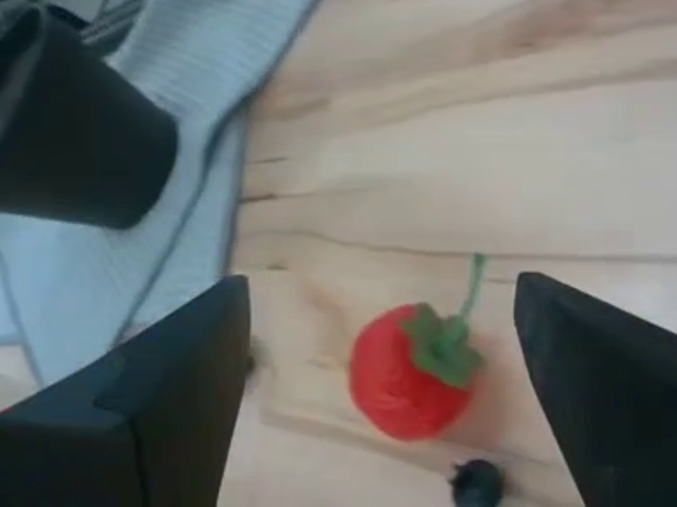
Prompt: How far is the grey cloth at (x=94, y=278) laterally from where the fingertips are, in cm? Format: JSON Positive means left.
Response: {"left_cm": 15.9}

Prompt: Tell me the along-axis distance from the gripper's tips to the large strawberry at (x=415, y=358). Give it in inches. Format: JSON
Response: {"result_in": 1.5}

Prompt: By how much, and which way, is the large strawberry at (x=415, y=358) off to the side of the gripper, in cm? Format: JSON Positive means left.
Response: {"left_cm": -1.4}

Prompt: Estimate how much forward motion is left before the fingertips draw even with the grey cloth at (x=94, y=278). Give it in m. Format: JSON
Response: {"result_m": 0.218}

